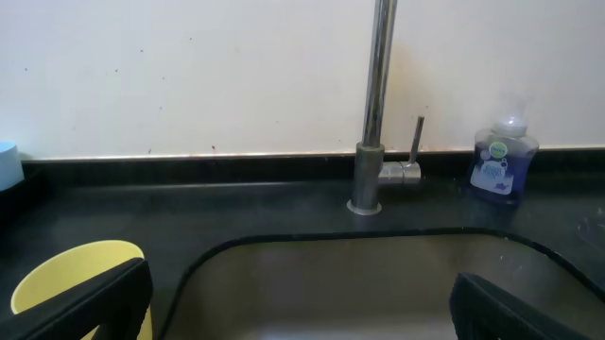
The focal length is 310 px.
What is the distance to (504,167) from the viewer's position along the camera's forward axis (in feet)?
1.48

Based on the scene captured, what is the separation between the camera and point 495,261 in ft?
1.36

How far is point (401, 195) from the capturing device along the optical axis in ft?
1.61

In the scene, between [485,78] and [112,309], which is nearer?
[112,309]

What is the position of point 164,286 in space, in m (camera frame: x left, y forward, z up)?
(0.142, 0.321, -0.119)

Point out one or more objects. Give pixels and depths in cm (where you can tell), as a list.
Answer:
- faucet (377, 113): 39.4 cm
- yellow cup (77, 278)
- soap bottle (503, 164): 45.1 cm

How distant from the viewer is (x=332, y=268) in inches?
16.14

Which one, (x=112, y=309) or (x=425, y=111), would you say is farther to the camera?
(x=425, y=111)

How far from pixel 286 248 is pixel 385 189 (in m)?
0.20

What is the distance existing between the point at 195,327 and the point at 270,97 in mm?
326

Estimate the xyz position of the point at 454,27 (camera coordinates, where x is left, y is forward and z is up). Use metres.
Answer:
(-0.232, 0.465, 0.220)

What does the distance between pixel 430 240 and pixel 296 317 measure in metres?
0.21

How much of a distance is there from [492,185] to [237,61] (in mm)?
425

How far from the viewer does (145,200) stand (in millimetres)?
478

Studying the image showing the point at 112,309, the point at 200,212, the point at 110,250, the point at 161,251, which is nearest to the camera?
the point at 112,309

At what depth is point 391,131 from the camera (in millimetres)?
526

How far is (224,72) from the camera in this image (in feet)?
1.51

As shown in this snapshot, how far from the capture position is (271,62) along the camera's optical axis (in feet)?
1.51
